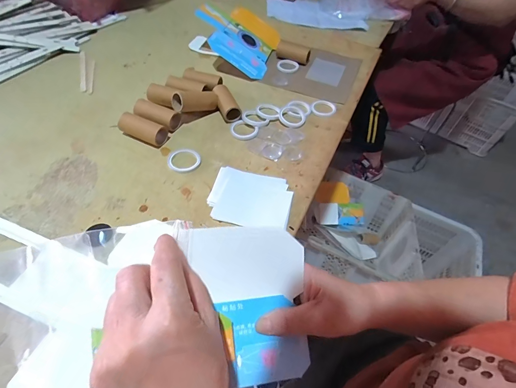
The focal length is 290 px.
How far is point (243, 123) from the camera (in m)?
0.495
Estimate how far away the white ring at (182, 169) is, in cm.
44.3
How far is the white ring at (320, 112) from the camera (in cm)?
55.1
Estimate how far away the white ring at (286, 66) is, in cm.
65.1
